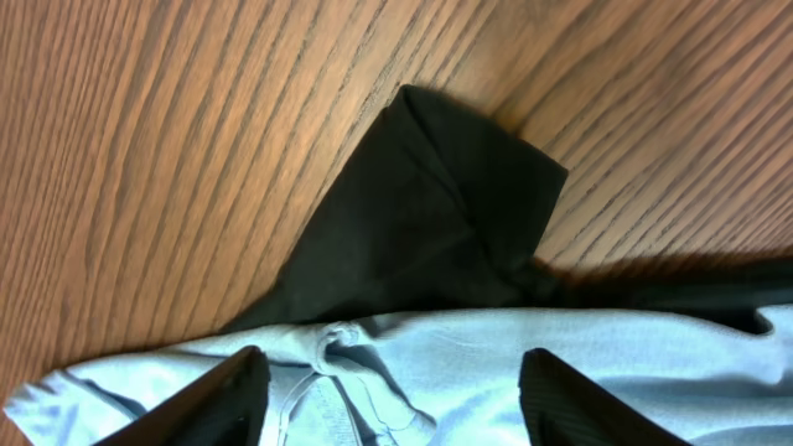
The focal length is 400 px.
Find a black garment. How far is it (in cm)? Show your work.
Pixel: (419, 239)
Endpoints: (384, 109), (399, 310)
Apparent size = √((399 - 384)² + (310 - 109)²) = 202 px
True size ≈ 8.5 cm
Depth = focal length × true size / apparent size = 400 × 8.5 / 202 = 16.8 cm
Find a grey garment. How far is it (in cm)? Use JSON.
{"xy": [400, 378], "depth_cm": 17.9}
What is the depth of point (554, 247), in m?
0.156
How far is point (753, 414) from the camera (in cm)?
15.3
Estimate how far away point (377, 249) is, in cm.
16.9
